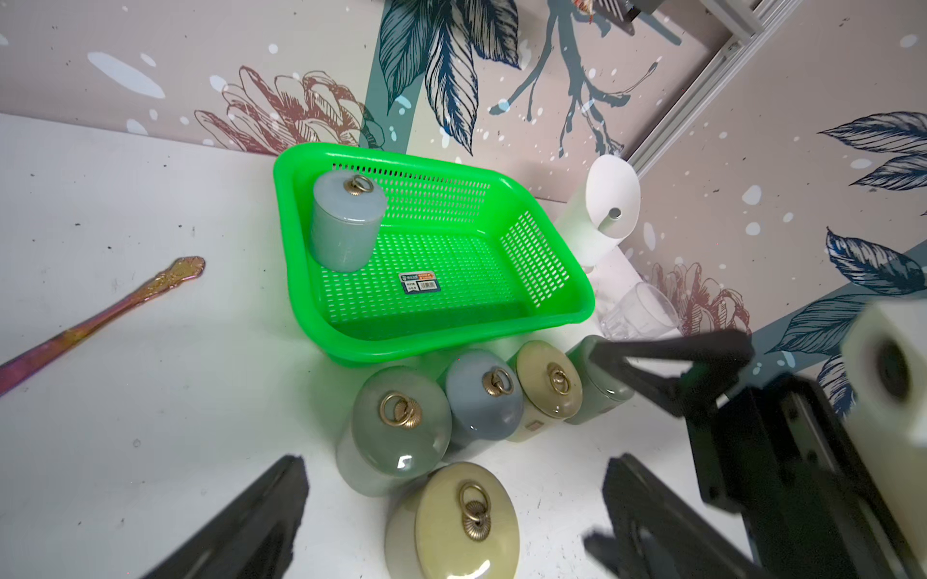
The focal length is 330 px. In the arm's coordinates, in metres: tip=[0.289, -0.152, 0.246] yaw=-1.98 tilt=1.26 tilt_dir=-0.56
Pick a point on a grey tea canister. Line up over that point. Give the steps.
Grey tea canister: at (346, 221)
Spot straight below the gripper: (332, 557)
Gap right in the picture ≈ -0.063 m (measured in the arm's xy plane; from this camera angle, the point appears right of the landing spot)
Gap up in the picture ≈ 0.253 m
Picture right, in the arm's axes = (cos(yaw), sin(yaw)) = (cos(-1.98), sin(-1.98)) = (-0.398, -0.917)
Picture up, in the arm's axes = (-sin(yaw), cos(yaw)) = (0.917, -0.398)
Move = gap right × picture right + gap up × picture up = -0.063 × (-0.398, -0.917) + 0.253 × (0.917, -0.398) = (0.257, -0.043) m
New position = tip + move = (0.289, -0.152) + (0.257, -0.043) = (0.546, -0.195) m
Distance to move = √(0.257² + (-0.043)²) = 0.261 m
Lined up before moving (within 0.02 m)? 0.261 ≥ 0.02, so no
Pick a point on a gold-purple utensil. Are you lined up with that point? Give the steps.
Gold-purple utensil: at (101, 321)
Spot straight below the gripper: (332, 557)
Gap right in the picture ≈ -0.228 m
Gap up in the picture ≈ 0.140 m
Picture right, in the arm's axes = (cos(yaw), sin(yaw)) = (cos(-1.98), sin(-1.98)) = (-0.398, -0.917)
Picture up, in the arm's axes = (-sin(yaw), cos(yaw)) = (0.917, -0.398)
Move = gap right × picture right + gap up × picture up = -0.228 × (-0.398, -0.917) + 0.140 × (0.917, -0.398) = (0.219, 0.153) m
New position = tip + move = (0.289, -0.152) + (0.219, 0.153) = (0.508, 0.001) m
Distance to move = √(0.219² + 0.153²) = 0.267 m
Lined up (within 0.02 m)? 0.267 ≥ 0.02, so no
